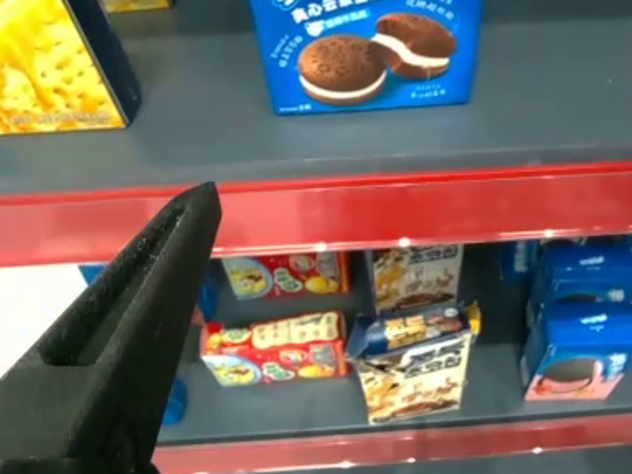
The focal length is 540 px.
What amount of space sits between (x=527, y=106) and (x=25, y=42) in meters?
0.238

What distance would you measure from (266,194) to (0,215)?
0.129 m

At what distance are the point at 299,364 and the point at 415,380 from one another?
0.440 ft

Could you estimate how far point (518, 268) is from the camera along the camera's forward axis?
2.035 ft

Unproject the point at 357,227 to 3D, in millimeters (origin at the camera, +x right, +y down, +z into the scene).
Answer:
(20, -4, 265)

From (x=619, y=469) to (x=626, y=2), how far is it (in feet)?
2.518

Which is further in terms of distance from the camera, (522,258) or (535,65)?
(522,258)

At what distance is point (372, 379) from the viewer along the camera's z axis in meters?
0.490

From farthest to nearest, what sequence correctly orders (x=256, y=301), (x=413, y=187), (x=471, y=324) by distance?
(x=256, y=301) → (x=471, y=324) → (x=413, y=187)

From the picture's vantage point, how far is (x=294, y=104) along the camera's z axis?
0.276 meters

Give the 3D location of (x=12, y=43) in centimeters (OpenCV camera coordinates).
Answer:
(-13.3, -8.5, 25.6)

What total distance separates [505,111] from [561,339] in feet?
0.928

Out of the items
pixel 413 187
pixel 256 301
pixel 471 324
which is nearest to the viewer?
pixel 413 187

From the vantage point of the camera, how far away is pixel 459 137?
0.260 m

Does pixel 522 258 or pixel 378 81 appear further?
pixel 522 258

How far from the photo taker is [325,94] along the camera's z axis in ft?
0.891

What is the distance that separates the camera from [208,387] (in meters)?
0.614

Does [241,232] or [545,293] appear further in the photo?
[545,293]

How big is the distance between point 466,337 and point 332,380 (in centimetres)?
19.0

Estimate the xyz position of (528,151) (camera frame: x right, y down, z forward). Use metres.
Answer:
(0.102, -0.041, 0.251)

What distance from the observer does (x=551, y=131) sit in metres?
0.257

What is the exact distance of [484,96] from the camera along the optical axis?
0.278 meters

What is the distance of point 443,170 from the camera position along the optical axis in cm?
25.7
